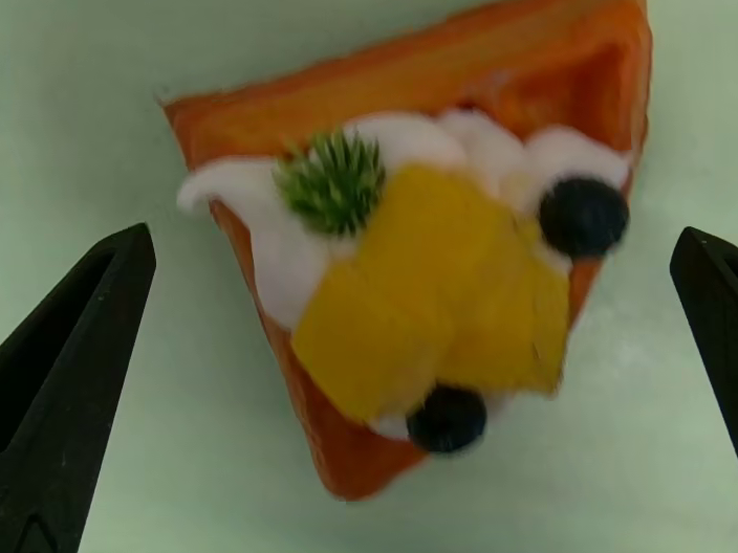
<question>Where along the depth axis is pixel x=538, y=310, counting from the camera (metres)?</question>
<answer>0.101 metres</answer>
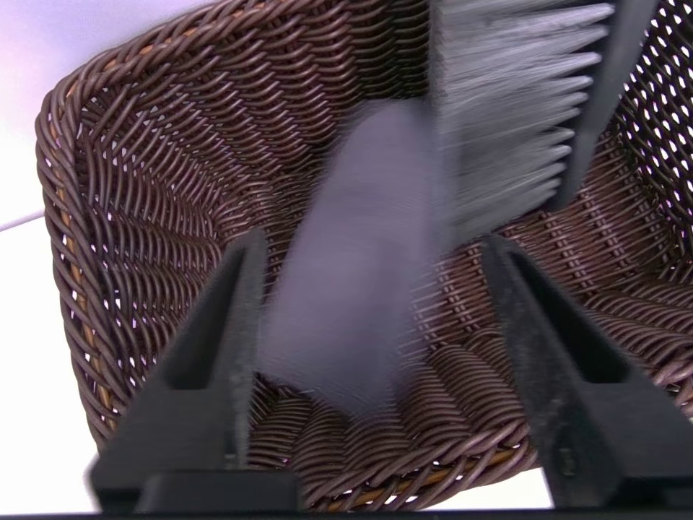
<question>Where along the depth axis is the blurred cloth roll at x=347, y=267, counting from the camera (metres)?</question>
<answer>0.209 metres</answer>
